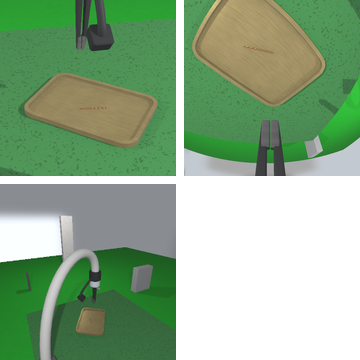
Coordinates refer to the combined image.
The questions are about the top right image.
Say which is more distant from the camera: the tray at pixel (255, 65) or the spot at pixel (212, 108).
Answer:
The spot at pixel (212, 108).
camera to the spot at pixel (233, 32) distance pls
Answer:
14.6cm.
which is nearer, the spot at pixel (218, 143) or the spot at pixel (283, 44)
Answer:
The spot at pixel (283, 44).
Measured from the camera, is the spot at pixel (225, 7) farther than the spot at pixel (271, 99)? True or false?
Answer:
False.
What's the camera's distance to the spot at pixel (269, 53)?
Answer:
17.5cm.
Let me check the distance from the tray at pixel (255, 65) to the spot at pixel (218, 143).
Answer:
269.4cm.
